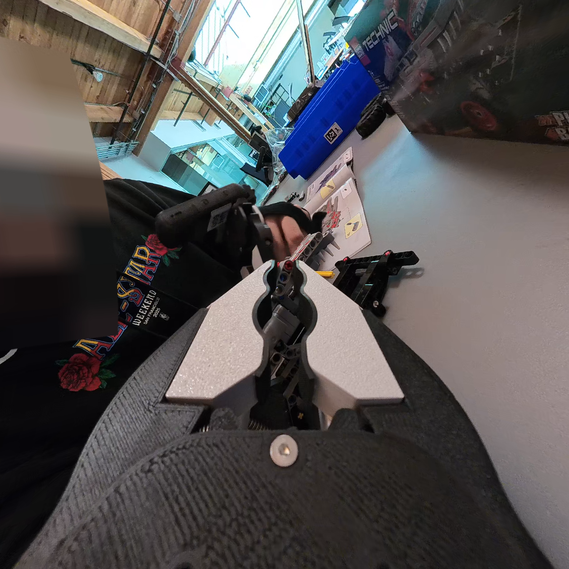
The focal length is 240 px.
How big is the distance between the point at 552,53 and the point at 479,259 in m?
0.10

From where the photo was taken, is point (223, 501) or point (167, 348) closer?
point (223, 501)

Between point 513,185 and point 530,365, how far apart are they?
4.84 inches

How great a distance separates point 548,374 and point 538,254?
6.4 centimetres

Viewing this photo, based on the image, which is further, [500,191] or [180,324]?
[180,324]

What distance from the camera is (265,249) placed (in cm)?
24.5

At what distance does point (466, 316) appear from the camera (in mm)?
133

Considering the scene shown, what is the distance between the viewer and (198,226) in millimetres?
261

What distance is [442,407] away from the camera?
6.2 centimetres

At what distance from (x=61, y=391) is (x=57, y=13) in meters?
4.59

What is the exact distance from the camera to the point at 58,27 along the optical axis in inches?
109.24

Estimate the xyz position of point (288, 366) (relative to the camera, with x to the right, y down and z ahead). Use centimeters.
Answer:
(0.3, 6.1, 17.6)

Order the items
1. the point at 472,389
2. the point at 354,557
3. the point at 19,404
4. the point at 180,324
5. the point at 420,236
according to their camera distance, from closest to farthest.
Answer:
the point at 354,557
the point at 472,389
the point at 420,236
the point at 19,404
the point at 180,324

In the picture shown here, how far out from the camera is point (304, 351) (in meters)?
0.08

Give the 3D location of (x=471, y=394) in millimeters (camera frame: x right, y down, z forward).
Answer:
(88, 51, 112)

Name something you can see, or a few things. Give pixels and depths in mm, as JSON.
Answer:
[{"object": "instruction booklet", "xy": [341, 209], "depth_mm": 353}]

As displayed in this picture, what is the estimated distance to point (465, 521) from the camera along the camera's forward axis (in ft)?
0.13

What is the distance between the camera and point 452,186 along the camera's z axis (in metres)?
0.20
